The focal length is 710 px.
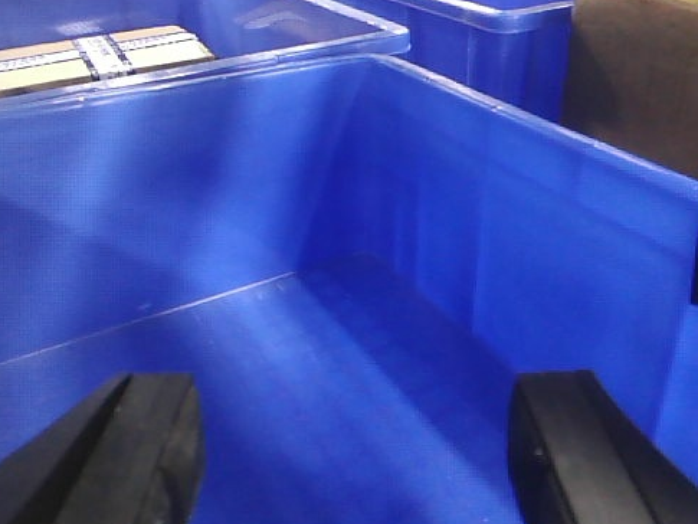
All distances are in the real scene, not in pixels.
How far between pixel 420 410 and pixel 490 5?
76.3 centimetres

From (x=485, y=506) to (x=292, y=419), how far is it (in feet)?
0.382

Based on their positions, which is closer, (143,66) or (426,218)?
(426,218)

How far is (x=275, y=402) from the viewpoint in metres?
0.429

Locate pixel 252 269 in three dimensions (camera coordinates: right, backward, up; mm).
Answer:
(-71, -522, -6)

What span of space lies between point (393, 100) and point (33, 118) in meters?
0.223

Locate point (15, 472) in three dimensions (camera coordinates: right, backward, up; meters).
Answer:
(-0.039, -0.085, -0.024)

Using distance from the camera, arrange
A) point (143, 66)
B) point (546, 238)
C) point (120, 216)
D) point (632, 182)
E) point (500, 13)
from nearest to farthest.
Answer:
point (632, 182) → point (546, 238) → point (120, 216) → point (500, 13) → point (143, 66)

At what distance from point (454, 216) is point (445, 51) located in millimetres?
253

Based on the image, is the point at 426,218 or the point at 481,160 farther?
the point at 426,218

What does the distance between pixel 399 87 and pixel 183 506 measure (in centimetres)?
39.9

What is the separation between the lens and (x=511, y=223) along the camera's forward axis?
0.403 metres

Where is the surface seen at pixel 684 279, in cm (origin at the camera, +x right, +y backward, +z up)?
(14.5, -31.2, -0.8)

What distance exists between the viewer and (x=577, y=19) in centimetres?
58.1

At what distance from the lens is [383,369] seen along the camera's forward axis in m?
0.450

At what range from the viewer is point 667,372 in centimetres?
33.4

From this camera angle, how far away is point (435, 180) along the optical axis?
0.457 m

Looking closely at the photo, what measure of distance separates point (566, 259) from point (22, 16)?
2.246 feet

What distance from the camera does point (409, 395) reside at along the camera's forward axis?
0.432 metres

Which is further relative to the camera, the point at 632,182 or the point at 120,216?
the point at 120,216

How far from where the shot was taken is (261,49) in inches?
29.00

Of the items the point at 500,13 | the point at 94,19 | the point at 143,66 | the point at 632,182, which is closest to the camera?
the point at 632,182

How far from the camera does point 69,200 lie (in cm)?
42.8
